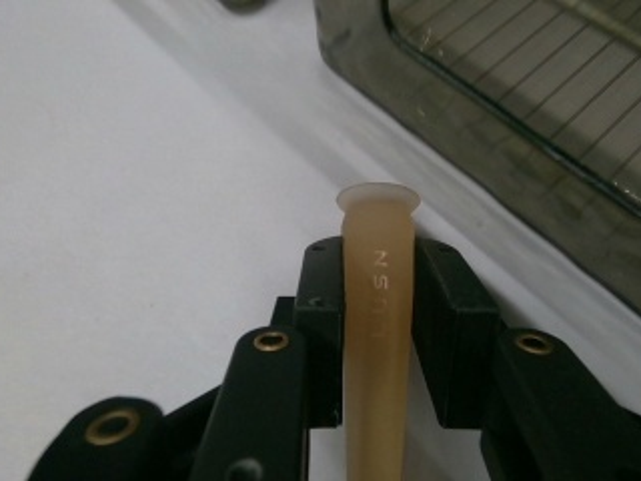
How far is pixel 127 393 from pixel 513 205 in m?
0.117

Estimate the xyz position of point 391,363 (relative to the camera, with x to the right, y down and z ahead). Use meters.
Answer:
(0.013, 0.023, 0.081)

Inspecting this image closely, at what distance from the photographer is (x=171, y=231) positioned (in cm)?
13.6

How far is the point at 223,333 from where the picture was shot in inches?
4.75

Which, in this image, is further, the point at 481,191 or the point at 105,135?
the point at 105,135

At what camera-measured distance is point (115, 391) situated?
118mm

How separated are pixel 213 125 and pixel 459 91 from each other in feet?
0.276

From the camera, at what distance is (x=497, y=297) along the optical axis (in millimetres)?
115

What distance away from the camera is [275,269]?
0.126 meters

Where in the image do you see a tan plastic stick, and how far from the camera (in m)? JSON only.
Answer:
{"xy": [375, 331], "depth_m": 0.081}

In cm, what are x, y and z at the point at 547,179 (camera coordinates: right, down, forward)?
(5.4, -1.5, 10.2)

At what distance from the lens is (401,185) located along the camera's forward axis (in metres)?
0.130

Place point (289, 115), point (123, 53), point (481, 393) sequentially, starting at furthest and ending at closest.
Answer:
point (123, 53)
point (289, 115)
point (481, 393)

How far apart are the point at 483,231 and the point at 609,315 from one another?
0.125ft

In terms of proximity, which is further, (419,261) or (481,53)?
(481,53)

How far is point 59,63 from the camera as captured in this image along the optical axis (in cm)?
17.3

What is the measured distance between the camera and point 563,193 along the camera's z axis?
0.100 m

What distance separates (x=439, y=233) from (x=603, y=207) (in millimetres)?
43
